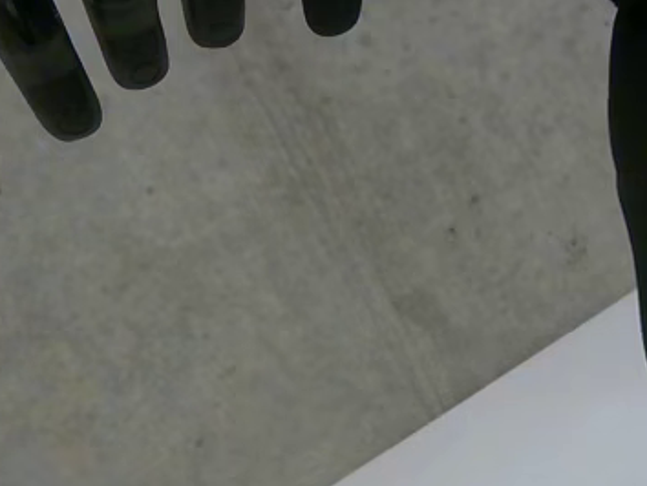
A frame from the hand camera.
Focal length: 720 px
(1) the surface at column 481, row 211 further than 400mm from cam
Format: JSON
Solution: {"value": true}
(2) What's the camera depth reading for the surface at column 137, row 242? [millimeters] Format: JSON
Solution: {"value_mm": 643}
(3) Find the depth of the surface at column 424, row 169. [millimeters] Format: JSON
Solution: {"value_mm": 706}
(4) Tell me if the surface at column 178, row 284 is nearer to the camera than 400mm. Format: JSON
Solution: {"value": false}
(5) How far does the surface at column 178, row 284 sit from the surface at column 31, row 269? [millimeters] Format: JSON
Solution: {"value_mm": 122}
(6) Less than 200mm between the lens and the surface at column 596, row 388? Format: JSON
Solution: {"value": false}
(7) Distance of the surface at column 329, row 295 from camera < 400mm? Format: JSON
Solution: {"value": false}
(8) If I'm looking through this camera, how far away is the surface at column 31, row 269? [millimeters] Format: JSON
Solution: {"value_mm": 623}
